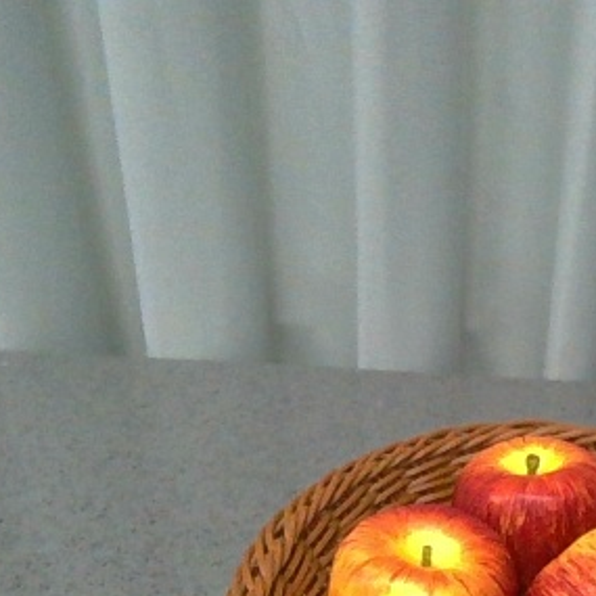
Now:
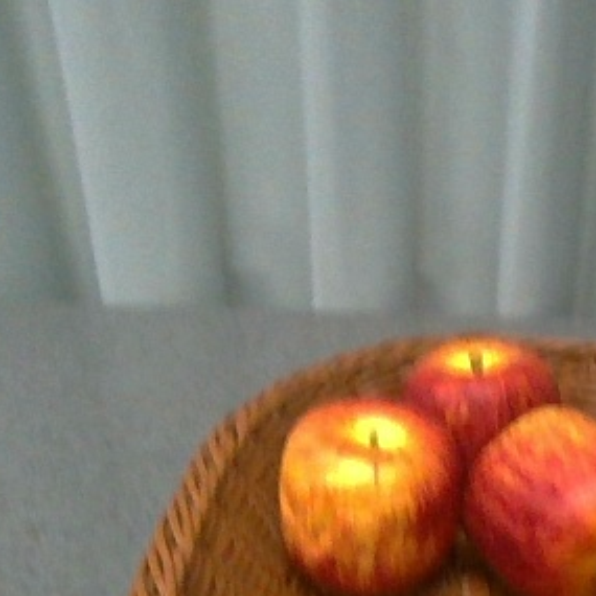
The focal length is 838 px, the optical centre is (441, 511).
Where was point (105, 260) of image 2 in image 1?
[152, 315]
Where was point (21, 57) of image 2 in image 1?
[76, 115]
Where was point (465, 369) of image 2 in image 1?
[521, 472]
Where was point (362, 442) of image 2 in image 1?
[415, 559]
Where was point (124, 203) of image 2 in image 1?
[172, 260]
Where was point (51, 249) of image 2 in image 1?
[98, 301]
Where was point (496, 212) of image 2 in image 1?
[547, 273]
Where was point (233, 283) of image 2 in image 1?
[278, 336]
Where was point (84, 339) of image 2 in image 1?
[129, 398]
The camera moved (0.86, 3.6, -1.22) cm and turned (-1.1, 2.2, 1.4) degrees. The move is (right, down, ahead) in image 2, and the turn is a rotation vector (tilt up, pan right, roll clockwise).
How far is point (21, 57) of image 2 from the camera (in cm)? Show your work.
Match in image 1: (76, 115)
Lens distortion: too large to triangulate
Depth ≈ 59.0 cm
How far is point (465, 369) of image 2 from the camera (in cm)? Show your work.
Match in image 1: (521, 472)
Lens distortion: small
Corrected for the turn = (521, 472) rotated by (1.1, -2.2, -1.4) degrees = (488, 454)
Disparity in y = 454 - 369 = 85 px
Pixels from centre = 454 - 511 = -57 px
Depth = (focal length * move down - pixels from centre * move ahead) / disparity = (838 * 3.6 - (-57) * (-1.22)) / 85 = (3016.8 - 69.54) / 85 = 2947.26 / 85 = 34.7 cm
